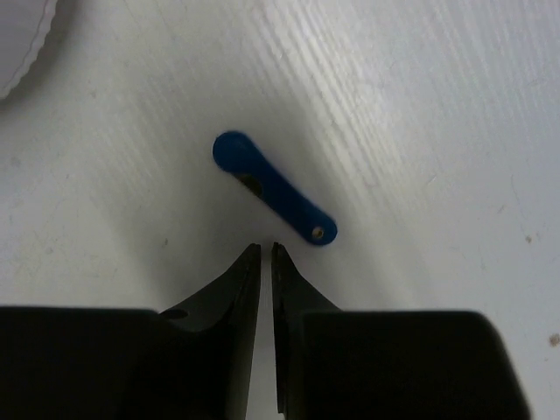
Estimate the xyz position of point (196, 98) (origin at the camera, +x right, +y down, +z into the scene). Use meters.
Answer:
(-0.033, -0.046, 0.134)

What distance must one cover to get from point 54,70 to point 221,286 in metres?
0.11

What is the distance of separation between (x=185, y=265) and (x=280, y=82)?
0.09m

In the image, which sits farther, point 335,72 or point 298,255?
point 298,255

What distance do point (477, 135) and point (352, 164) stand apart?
5.1cm

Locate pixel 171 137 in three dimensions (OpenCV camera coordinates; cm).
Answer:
(-4.4, -3.1, 13.8)

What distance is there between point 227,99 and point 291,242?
65 mm

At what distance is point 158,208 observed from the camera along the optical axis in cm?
14.7

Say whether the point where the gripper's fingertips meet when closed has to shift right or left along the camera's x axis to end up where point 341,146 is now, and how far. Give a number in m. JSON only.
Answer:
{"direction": "right", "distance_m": 0.031}

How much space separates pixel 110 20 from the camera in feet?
0.41

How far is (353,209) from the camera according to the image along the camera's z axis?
14.5 centimetres

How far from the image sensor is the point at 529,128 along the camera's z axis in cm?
13.4

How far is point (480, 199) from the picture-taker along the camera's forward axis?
14.2 cm

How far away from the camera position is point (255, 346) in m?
0.04

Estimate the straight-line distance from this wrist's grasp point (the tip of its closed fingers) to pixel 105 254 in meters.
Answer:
0.07

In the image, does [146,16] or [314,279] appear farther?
[314,279]

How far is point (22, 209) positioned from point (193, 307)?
0.386 feet

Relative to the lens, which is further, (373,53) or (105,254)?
(105,254)

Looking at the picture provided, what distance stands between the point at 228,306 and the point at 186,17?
10.7cm

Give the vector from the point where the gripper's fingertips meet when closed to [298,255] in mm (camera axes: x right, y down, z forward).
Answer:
(14, 1, 2)

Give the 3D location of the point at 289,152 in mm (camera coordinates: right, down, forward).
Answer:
(4, -25, 139)

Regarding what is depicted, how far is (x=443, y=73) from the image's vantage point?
0.424ft

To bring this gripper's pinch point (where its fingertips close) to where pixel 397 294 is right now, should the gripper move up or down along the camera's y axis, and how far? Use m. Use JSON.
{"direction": "down", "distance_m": 0.020}

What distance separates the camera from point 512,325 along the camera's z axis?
159mm

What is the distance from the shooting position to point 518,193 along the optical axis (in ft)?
0.46
